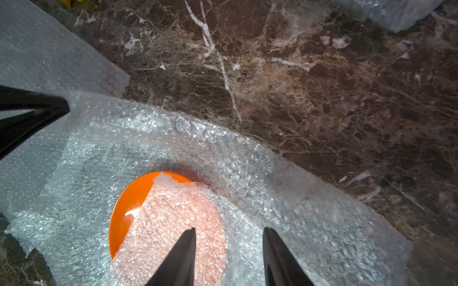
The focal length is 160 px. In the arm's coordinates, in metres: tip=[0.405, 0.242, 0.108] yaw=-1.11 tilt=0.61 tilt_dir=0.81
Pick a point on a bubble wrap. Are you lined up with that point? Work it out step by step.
Bubble wrap: pixel (129, 139)
Spot straight below the gripper: (245, 204)
Gap right in the image ≈ -0.159 m
Gap up in the image ≈ 0.071 m
Image right, in the arm's axes = (cos(yaw), sin(yaw)) = (cos(-1.11), sin(-1.11)) = (0.445, -0.896)
Image up, in the arm's axes = (-sin(yaw), cos(yaw)) = (0.896, 0.445)
Move = gap right · image right + gap up · image up = -0.159 · (0.445, -0.896) + 0.071 · (0.896, 0.445) = (-0.007, 0.174) m
Target = tip + move = (0.405, 0.242) + (-0.007, 0.174) = (0.398, 0.416) m
Length of the move = √((-0.007)² + 0.174²) = 0.174 m
Lined up (within 0.02 m)? 0.174 ≥ 0.02, so no
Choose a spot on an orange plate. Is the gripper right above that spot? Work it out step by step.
Orange plate: pixel (131, 200)
Spot straight below the gripper: (245, 204)
Gap right in the image ≈ -0.146 m
Gap up in the image ≈ -0.004 m
Image right, in the arm's axes = (cos(yaw), sin(yaw)) = (cos(-1.11), sin(-1.11)) = (0.445, -0.896)
Image up, in the arm's axes = (-sin(yaw), cos(yaw)) = (0.896, 0.445)
Move = gap right · image right + gap up · image up = -0.146 · (0.445, -0.896) + (-0.004) · (0.896, 0.445) = (-0.069, 0.129) m
Target = tip + move = (0.405, 0.242) + (-0.069, 0.129) = (0.336, 0.371) m
Length of the move = √((-0.069)² + 0.129²) = 0.146 m
Lined up (within 0.02 m)? 0.146 ≥ 0.02, so no
